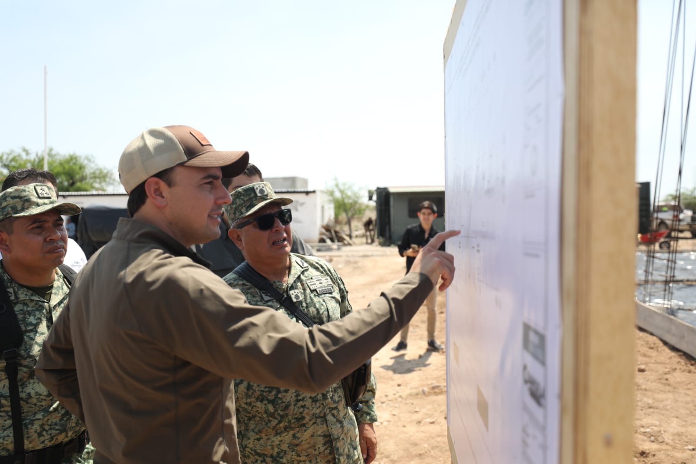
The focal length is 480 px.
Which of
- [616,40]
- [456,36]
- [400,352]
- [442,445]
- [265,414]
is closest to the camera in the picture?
[616,40]

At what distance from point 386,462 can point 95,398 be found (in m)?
3.18

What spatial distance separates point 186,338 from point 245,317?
0.16 m

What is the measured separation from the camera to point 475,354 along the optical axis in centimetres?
133

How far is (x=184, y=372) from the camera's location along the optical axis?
1.33 metres

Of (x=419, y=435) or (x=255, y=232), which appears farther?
(x=419, y=435)

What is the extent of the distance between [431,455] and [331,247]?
66.8 ft

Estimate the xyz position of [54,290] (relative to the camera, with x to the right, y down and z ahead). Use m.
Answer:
(-1.44, 0.29, 2.37)

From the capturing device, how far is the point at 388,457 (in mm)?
4148

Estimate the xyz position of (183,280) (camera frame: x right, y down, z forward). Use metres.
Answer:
(-0.41, 0.12, 1.21)

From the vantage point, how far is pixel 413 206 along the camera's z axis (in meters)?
23.0

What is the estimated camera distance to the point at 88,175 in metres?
38.2

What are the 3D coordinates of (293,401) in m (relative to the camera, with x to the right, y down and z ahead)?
(-0.23, 0.72, 2.04)

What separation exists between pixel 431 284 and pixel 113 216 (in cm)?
1063

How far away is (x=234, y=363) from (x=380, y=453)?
11.5 ft

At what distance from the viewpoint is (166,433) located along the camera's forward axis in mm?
1337

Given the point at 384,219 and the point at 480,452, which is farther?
the point at 384,219

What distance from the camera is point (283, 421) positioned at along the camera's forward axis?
204 centimetres

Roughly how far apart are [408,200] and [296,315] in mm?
21240

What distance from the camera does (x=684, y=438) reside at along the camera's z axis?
3.63 meters

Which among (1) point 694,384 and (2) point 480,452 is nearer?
(2) point 480,452

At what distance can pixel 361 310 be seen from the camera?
1.22 m

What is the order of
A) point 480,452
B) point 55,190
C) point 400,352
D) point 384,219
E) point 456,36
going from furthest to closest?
point 384,219
point 400,352
point 55,190
point 456,36
point 480,452
